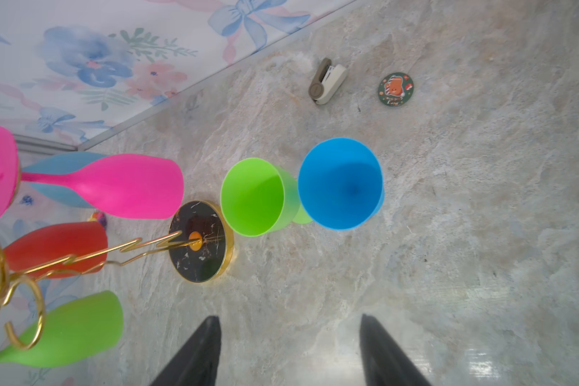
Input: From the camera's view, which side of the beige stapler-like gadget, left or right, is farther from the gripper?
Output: Right.
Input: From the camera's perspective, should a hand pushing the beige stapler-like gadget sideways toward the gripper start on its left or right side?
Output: Right.
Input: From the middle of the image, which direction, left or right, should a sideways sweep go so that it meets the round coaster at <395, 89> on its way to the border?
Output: Right.
